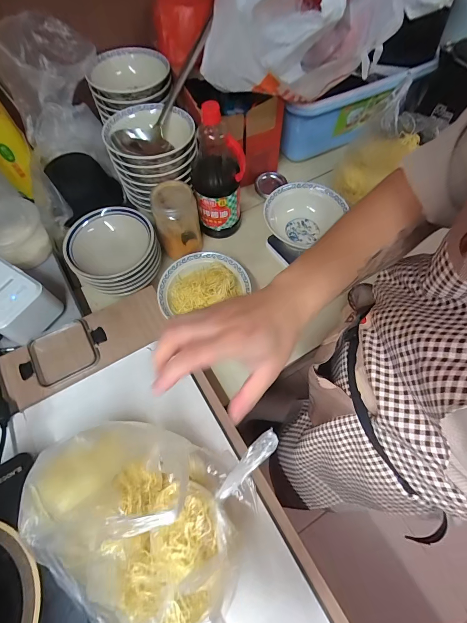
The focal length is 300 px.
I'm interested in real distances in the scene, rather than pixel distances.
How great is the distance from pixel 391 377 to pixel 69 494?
390mm

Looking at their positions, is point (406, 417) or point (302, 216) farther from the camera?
point (302, 216)

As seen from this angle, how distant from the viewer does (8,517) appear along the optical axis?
0.392 m

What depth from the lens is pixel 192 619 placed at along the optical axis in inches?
13.51

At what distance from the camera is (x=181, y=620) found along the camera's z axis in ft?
1.124

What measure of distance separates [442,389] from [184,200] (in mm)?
547

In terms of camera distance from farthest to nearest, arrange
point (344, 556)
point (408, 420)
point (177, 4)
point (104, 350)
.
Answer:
point (344, 556) > point (177, 4) > point (104, 350) > point (408, 420)

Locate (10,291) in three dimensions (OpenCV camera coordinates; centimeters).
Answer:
(-39.5, -3.5, 53.7)

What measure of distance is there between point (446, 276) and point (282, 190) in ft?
1.661

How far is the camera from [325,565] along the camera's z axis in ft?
4.158

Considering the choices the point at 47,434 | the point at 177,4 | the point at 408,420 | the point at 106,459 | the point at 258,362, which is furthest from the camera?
the point at 177,4

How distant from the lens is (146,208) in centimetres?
71.3

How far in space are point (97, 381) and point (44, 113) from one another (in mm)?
602

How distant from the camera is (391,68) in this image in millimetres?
738

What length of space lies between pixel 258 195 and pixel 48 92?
519mm

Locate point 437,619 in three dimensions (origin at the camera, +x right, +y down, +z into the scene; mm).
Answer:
(719, 1086, 1069)

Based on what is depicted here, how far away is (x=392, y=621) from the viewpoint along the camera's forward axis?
1.098 meters

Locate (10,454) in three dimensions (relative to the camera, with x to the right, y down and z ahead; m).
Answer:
(-0.349, 0.224, 0.474)

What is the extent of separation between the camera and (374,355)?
13.78 inches

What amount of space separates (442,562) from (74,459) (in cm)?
152.4

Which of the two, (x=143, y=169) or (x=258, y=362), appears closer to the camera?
(x=258, y=362)

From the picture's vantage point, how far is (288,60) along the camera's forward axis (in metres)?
0.509

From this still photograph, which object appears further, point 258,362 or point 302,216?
point 302,216
